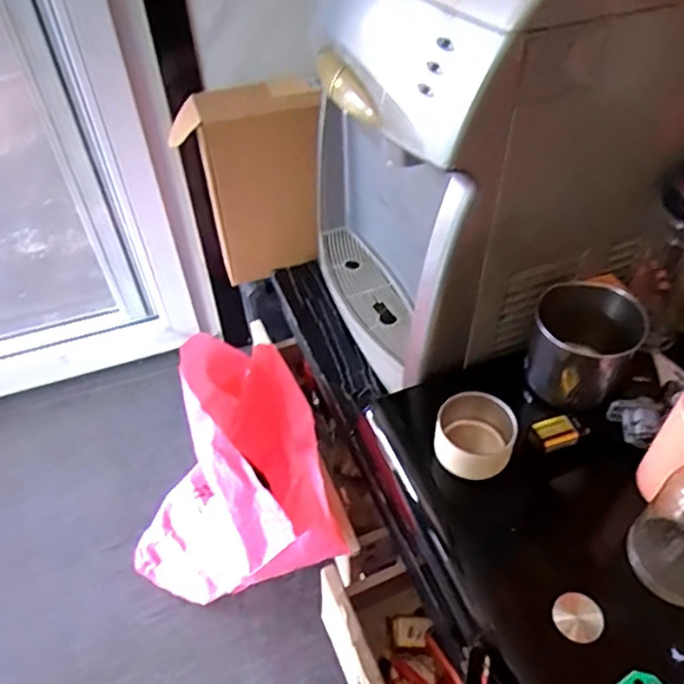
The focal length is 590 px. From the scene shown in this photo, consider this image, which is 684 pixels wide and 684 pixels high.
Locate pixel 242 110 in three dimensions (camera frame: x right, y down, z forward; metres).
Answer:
(-0.131, -0.304, 0.782)

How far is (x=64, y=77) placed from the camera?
70.5 centimetres

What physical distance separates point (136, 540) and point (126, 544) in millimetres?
17

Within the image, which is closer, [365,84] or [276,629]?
[365,84]

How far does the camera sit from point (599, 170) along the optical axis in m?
0.502

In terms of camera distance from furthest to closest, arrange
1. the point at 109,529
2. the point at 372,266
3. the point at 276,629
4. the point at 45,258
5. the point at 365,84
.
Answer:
the point at 45,258 → the point at 109,529 → the point at 276,629 → the point at 372,266 → the point at 365,84

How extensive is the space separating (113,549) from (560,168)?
81.8 centimetres

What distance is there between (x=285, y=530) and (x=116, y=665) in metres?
0.439

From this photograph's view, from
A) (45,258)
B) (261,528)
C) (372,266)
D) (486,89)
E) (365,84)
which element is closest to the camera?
(486,89)

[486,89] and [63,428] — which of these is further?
[63,428]

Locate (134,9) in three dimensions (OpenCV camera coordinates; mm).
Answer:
(-243, -389, 695)

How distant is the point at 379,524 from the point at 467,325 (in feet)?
0.973

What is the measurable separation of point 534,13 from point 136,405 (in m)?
1.002

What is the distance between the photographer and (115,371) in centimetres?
118.9

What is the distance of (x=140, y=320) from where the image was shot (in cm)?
116.3

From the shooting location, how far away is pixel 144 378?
3.883 ft

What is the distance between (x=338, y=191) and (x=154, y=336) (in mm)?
589

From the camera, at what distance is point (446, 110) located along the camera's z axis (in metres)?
0.417

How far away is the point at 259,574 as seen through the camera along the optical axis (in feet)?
1.969

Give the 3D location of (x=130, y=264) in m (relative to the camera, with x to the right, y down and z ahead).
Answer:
(-0.382, -0.141, 1.074)

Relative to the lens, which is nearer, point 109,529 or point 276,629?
point 276,629

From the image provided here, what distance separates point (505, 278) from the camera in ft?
1.764

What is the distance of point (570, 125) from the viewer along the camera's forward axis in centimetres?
45.8
